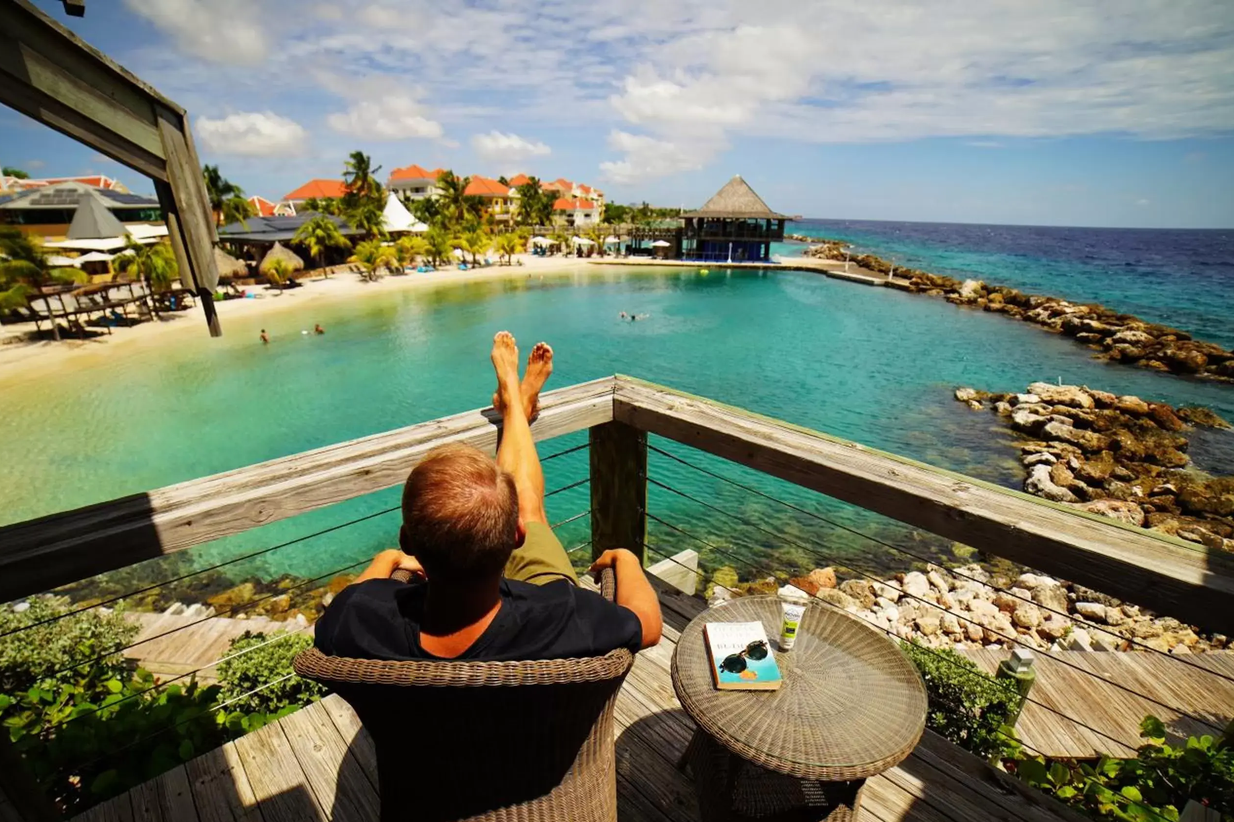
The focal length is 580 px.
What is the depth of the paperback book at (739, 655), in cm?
174.8
